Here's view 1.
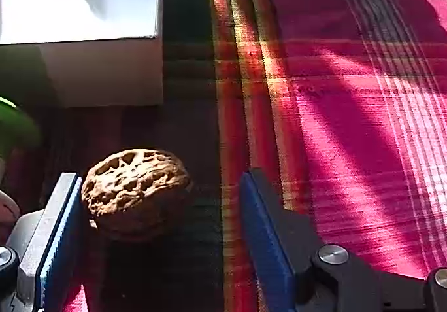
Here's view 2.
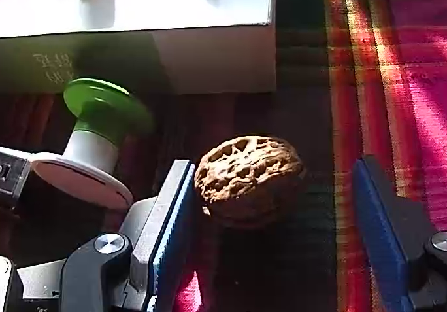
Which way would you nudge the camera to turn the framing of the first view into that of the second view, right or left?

Left.

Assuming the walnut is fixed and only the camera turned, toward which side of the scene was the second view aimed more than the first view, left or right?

Left.

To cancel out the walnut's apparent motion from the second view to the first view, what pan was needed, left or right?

Left.

